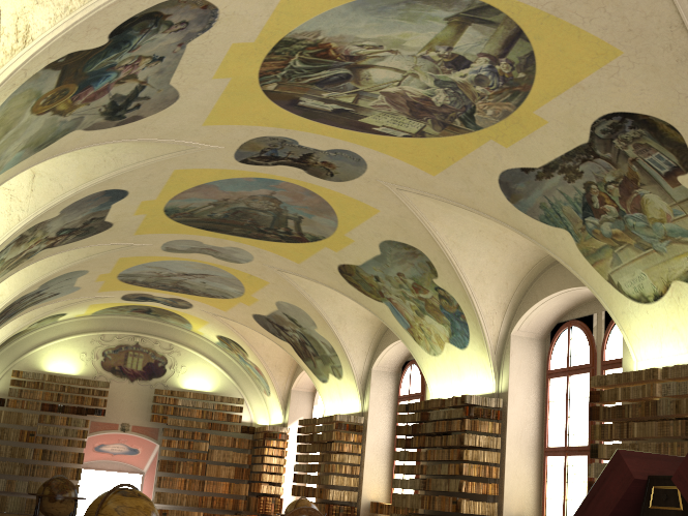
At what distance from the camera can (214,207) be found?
20.3m

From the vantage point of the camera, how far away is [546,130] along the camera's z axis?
13738mm

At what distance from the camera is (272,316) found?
94.6 ft

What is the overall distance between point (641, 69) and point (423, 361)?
12286mm

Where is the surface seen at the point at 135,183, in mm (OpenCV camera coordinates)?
(-4003, -1426, 17555)

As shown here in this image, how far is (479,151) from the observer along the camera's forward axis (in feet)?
49.3

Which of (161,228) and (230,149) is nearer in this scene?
(230,149)

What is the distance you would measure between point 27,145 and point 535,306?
11124 mm

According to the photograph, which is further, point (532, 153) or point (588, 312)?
point (588, 312)

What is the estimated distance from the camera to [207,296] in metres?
29.5

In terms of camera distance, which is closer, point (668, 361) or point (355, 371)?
point (668, 361)

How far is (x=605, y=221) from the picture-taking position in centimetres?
1477

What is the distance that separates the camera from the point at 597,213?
581 inches

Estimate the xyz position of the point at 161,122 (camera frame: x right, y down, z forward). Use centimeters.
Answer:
(-286, -212, 1439)

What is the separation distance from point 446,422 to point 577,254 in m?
5.73

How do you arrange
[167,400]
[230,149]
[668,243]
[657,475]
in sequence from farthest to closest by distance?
[167,400] → [230,149] → [668,243] → [657,475]

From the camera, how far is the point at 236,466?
35.0m

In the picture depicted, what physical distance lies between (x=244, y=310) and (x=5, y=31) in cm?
2083

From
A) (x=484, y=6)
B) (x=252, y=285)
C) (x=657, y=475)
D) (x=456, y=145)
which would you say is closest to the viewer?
(x=657, y=475)

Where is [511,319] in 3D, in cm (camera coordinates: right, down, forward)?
(364, 133, 1994)

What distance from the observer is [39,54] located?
951 cm

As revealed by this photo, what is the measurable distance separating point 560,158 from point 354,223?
640cm

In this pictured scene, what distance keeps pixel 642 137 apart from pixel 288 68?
5072mm
